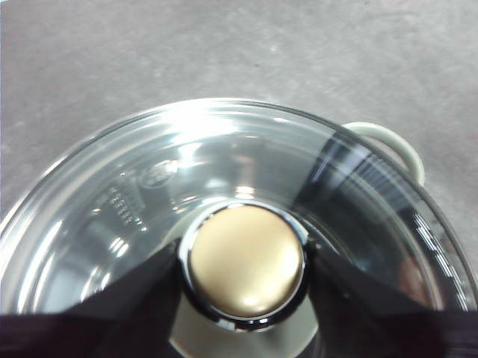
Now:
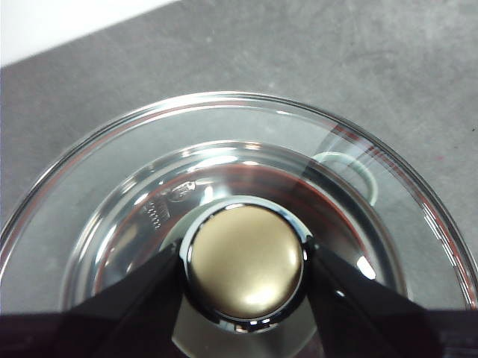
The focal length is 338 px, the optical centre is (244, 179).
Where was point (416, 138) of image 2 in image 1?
[445, 113]
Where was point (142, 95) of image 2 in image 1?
[115, 57]
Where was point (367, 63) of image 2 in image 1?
[385, 25]
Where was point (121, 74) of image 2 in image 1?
[90, 33]
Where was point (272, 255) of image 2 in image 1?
moved
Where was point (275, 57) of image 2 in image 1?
[277, 16]
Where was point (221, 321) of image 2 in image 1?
moved
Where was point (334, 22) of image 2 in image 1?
out of view
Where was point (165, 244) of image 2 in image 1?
moved
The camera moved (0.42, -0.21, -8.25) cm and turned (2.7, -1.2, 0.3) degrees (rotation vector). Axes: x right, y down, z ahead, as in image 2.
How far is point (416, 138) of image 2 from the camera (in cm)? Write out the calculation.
In image 1: (445, 113)
Lens distortion: small
Corrected for the turn = (445, 113) rotated by (-2.7, 1.2, -0.3) degrees = (453, 128)
Shift in x = 453 - 416 = 37 px
Pixels from centre = 453 - 244 = 209 px
Depth = (focal length * move right - pixels from centre * move ahead) / shift = (338 * 0.42 - 209 * (-8.25)) / 37 = (141.96 - (-1724.25)) / 37 = 1866.21 / 37 = 50.4 cm
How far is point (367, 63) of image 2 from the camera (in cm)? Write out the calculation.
In image 1: (385, 25)
Lens distortion: small
Corrected for the turn = (385, 25) rotated by (-2.7, 1.2, -0.3) degrees = (390, 42)
Shift in x = 390 - 367 = 23 px
Pixels from centre = 390 - 244 = 146 px
Depth = (focal length * move right - pixels from centre * move ahead) / shift = (338 * 0.42 - 146 * (-8.25)) / 23 = (141.96 - (-1204.5)) / 23 = 1346.46 / 23 = 58.5 cm
